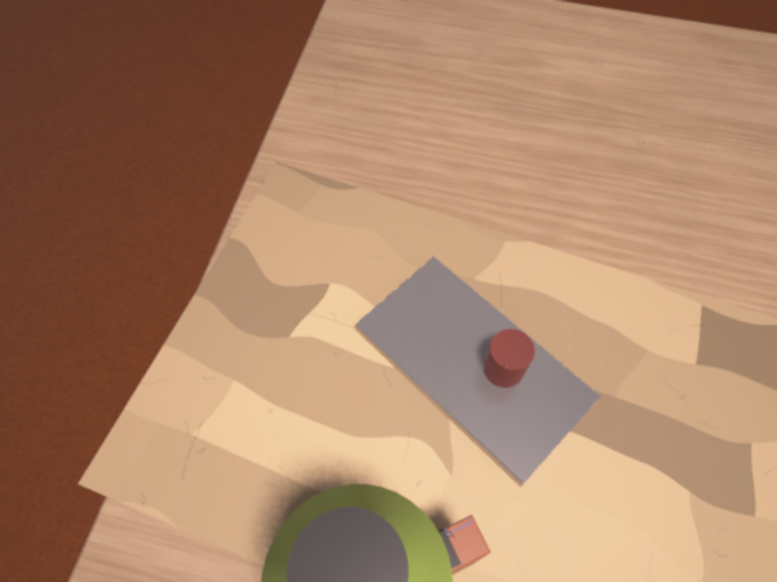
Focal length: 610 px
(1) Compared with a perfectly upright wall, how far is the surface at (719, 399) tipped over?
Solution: about 90 deg
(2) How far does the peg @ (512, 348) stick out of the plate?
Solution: about 3 cm
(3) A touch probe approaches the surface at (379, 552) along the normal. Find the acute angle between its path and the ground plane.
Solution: about 90 deg
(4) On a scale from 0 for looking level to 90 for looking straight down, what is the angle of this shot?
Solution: about 61 deg
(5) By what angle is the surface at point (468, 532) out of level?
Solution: about 0 deg
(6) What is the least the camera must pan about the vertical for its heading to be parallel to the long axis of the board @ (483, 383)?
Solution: about 45 deg
